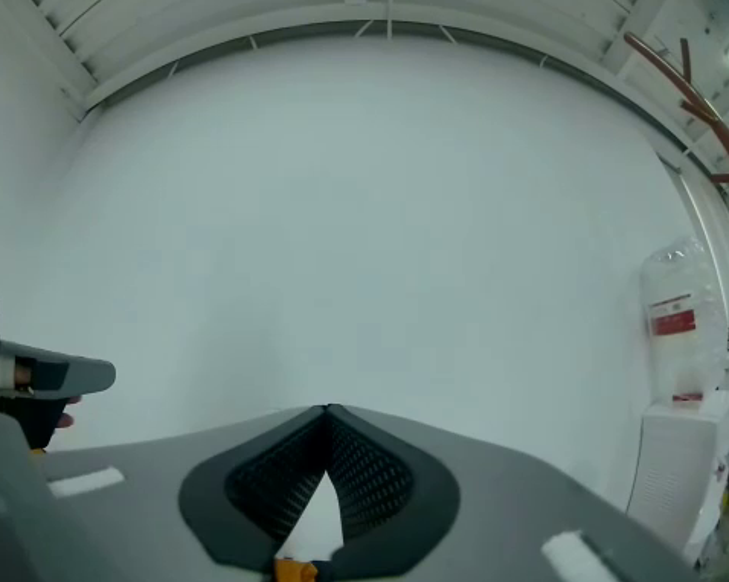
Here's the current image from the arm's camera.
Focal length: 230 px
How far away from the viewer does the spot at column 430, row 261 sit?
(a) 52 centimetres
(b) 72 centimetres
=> (a)
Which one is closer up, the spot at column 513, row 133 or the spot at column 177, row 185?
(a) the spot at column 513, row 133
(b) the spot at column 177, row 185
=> (b)
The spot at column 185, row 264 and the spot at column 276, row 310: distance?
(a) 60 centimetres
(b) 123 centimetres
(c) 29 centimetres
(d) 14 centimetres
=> (c)
